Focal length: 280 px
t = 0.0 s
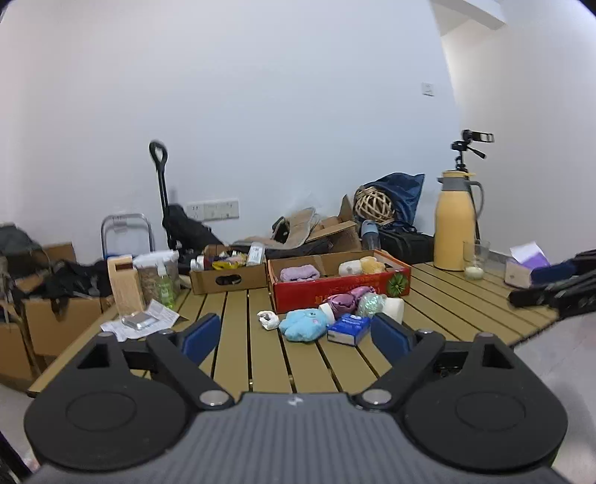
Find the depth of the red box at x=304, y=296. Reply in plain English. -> Estimated at 0.58 m.
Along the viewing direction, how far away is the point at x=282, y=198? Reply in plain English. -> Depth: 1.32 m.
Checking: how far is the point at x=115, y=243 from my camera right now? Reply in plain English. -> Roughly 1.20 m from the viewpoint.
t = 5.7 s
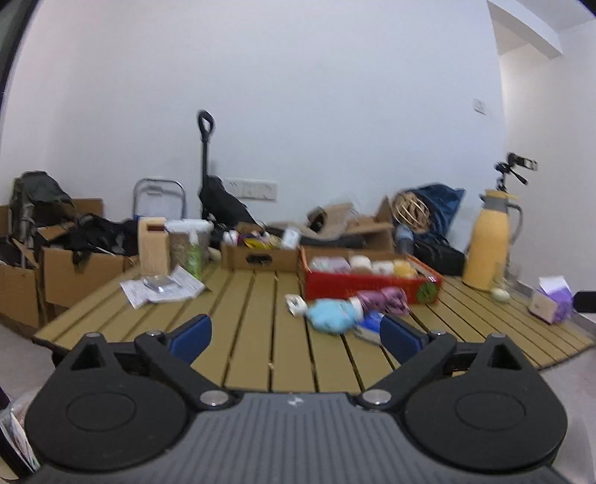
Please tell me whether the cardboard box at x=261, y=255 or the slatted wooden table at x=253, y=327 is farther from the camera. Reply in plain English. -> The cardboard box, by depth.
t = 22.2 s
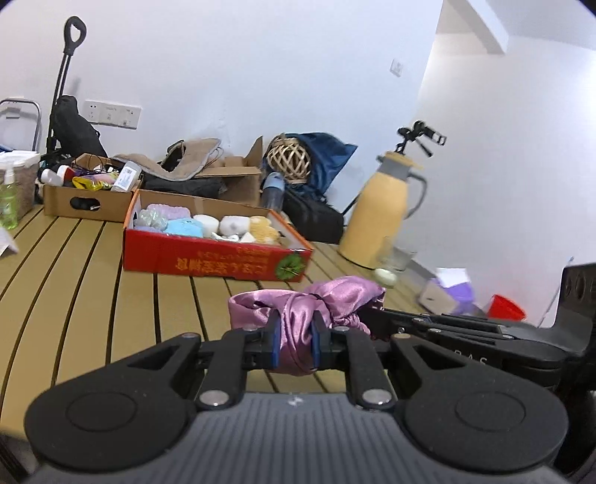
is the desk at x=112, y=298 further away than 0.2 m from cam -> yes
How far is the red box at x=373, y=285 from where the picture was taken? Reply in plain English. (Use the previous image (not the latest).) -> That's 0.57 m.
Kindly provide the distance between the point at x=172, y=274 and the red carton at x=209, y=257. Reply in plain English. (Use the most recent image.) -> Around 0.07 m.
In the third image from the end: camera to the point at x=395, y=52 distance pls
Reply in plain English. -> Roughly 1.27 m.
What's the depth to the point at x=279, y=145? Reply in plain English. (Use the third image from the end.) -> 1.27 m, roughly.
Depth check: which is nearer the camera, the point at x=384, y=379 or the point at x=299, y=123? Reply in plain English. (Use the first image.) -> That would be the point at x=384, y=379.
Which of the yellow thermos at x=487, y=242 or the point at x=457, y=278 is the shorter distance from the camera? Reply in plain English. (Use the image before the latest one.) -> The yellow thermos at x=487, y=242 is nearer the lens.
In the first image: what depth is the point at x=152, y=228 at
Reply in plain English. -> 1.22 m or so.
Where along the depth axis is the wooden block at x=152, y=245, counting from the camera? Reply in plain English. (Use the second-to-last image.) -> Depth: 0.60 m.
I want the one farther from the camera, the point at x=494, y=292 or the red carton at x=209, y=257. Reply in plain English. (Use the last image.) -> The farther one is the point at x=494, y=292.
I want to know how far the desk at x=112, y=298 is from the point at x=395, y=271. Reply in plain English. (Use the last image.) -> Looks like 0.57 m.
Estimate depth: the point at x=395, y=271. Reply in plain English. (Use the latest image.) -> Roughly 0.63 m from the viewpoint.
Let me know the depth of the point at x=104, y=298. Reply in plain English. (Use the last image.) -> Roughly 0.29 m.
